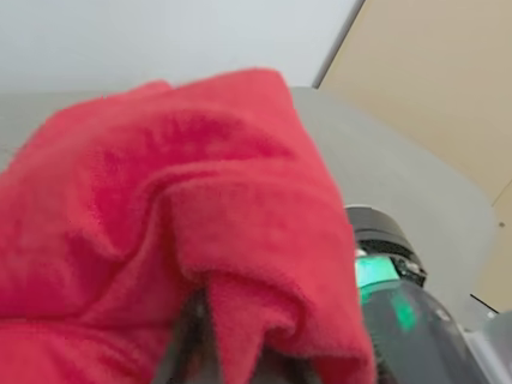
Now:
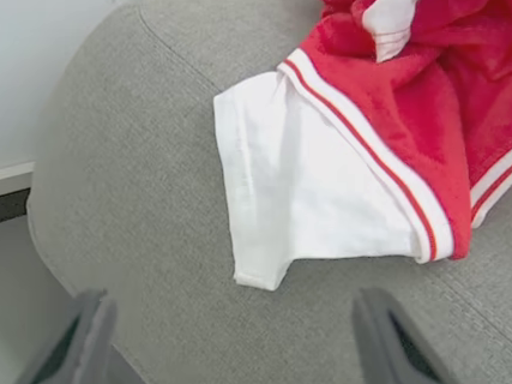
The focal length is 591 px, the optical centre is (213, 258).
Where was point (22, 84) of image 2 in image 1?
out of view
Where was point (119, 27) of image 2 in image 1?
out of view
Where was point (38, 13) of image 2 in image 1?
out of view
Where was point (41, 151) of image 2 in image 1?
out of view
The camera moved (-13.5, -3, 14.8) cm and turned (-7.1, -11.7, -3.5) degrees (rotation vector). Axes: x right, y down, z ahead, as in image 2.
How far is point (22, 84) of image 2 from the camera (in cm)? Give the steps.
Match in image 1: out of view, so can't triangulate
Depth by eye ≈ 56.3 cm
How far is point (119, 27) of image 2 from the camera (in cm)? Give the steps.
Match in image 1: out of view, so can't triangulate
Depth by eye ≈ 40.6 cm
